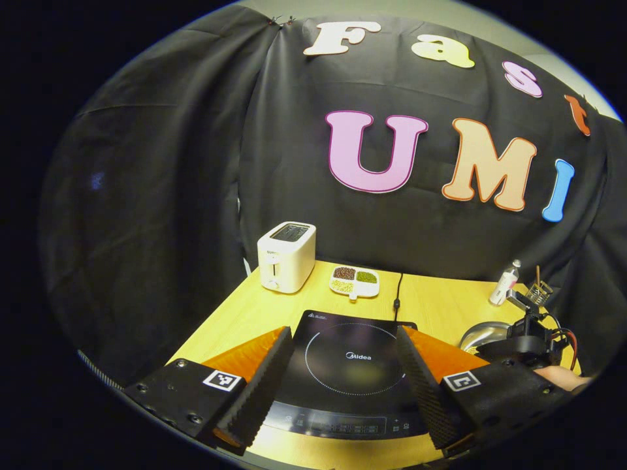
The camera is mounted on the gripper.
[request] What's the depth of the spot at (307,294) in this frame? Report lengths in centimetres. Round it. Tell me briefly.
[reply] From the viewpoint of this photo, the spot at (307,294) is 56 centimetres away.
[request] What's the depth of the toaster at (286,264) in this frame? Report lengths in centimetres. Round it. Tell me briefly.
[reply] From the viewpoint of this photo, the toaster at (286,264) is 51 centimetres away.
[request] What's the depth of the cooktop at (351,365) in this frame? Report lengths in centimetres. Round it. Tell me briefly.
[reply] From the viewpoint of this photo, the cooktop at (351,365) is 30 centimetres away.
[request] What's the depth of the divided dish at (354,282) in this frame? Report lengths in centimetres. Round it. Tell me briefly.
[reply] From the viewpoint of this photo, the divided dish at (354,282) is 60 centimetres away.
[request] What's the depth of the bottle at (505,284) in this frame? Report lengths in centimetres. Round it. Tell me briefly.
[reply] From the viewpoint of this photo, the bottle at (505,284) is 42 centimetres away.
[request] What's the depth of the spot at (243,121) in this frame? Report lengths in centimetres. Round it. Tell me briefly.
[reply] From the viewpoint of this photo, the spot at (243,121) is 70 centimetres away.
